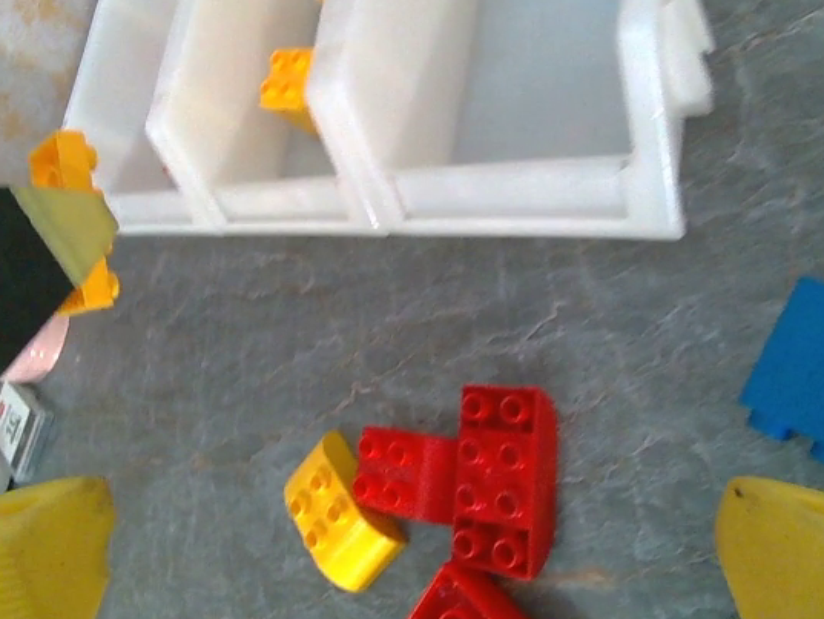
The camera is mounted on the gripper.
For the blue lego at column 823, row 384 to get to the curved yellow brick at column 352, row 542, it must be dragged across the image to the left.
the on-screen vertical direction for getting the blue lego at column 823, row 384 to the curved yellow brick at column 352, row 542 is down
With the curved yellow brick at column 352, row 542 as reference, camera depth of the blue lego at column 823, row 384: closer.
